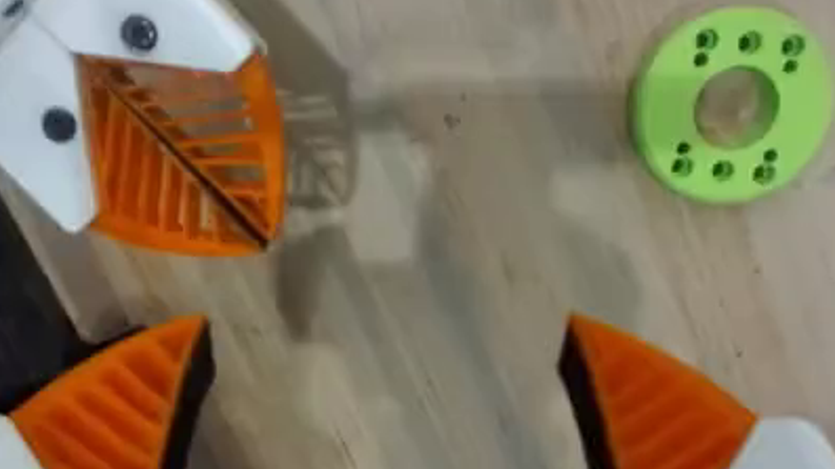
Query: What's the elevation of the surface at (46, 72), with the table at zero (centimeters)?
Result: 17.3
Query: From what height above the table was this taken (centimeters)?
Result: 39.8
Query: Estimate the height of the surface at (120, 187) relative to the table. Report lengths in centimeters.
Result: 16.8
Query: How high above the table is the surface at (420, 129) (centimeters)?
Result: 0.0
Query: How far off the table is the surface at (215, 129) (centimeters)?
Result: 16.3
